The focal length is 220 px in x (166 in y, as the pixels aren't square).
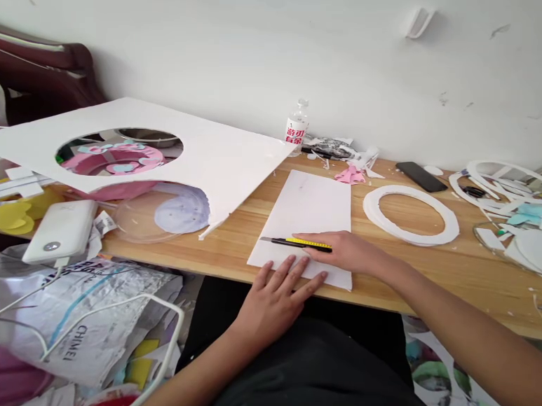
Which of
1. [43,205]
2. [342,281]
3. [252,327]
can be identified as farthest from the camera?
[43,205]

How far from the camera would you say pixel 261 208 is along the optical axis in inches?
20.05

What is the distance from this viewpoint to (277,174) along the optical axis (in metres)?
0.601

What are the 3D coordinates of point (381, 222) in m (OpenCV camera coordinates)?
(0.251, 0.059, 0.497)

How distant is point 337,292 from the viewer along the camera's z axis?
38.2 centimetres

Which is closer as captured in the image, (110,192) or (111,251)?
(111,251)

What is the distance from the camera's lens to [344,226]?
48.2 cm

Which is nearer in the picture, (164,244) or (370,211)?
(164,244)

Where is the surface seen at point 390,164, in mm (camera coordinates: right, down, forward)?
(396, -168, 694)

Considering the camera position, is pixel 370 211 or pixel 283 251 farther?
pixel 370 211

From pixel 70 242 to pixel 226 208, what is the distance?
25.3cm

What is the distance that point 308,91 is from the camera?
1.788ft

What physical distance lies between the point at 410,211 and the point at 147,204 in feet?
1.969

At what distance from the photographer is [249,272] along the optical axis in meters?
0.398

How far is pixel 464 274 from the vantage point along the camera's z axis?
0.428 metres

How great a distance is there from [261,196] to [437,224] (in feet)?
1.396

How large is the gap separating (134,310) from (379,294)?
0.783 m

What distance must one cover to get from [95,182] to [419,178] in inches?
32.29

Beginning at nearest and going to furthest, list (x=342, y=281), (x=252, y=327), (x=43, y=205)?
(x=252, y=327) < (x=342, y=281) < (x=43, y=205)

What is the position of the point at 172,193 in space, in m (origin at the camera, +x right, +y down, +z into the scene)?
(-0.216, -0.028, 0.507)

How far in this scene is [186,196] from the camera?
50.2 cm

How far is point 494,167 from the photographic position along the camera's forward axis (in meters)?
0.648

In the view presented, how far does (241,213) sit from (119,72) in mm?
771
